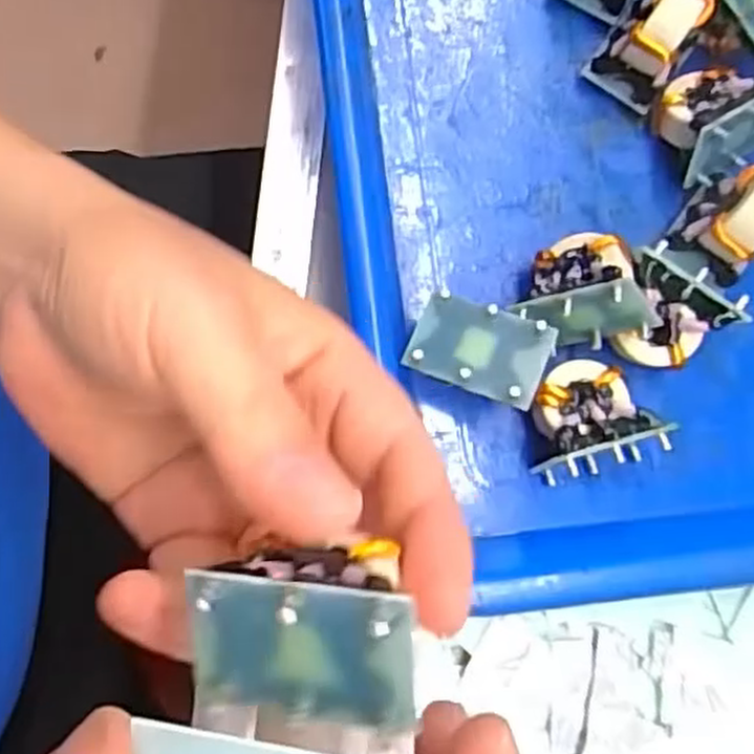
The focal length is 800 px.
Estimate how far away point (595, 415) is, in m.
0.235
